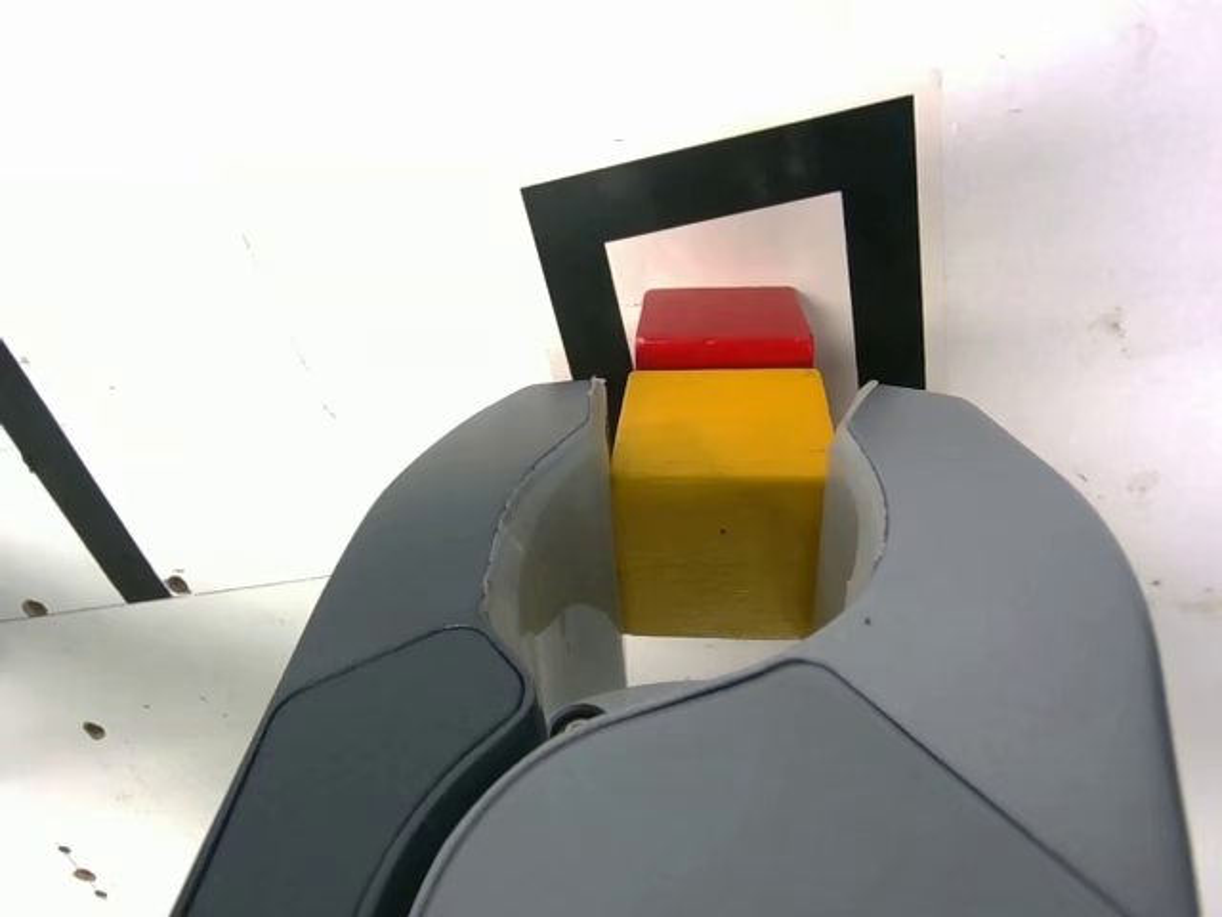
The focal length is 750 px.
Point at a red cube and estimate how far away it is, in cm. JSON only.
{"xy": [722, 325], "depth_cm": 17.3}
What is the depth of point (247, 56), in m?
0.18
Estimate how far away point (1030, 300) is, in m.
0.20
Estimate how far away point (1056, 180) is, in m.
0.18
